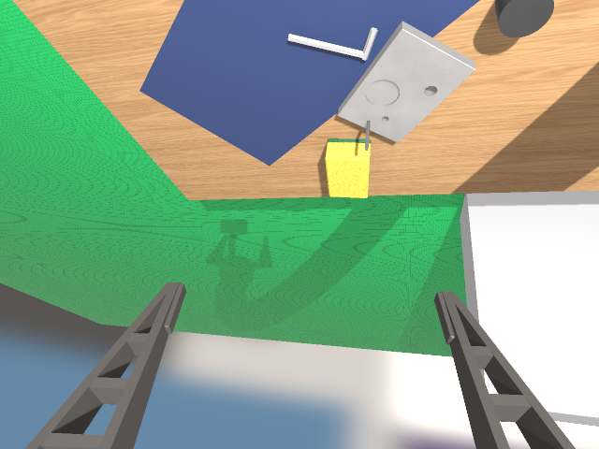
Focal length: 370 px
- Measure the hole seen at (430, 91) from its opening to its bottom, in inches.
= 0.5
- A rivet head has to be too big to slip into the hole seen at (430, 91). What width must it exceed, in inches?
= 0.6
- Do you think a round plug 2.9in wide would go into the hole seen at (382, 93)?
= no
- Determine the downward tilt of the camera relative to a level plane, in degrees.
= 29
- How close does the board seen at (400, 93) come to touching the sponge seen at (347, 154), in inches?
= 1.0
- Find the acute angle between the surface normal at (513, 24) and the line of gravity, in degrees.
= 0
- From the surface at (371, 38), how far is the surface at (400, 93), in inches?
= 2.8
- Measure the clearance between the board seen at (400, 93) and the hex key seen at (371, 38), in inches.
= 0.3
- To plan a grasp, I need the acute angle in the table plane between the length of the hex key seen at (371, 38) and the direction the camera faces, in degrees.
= 86
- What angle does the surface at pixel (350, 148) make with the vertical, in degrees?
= 2
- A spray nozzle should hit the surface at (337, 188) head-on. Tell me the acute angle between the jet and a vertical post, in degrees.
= 0
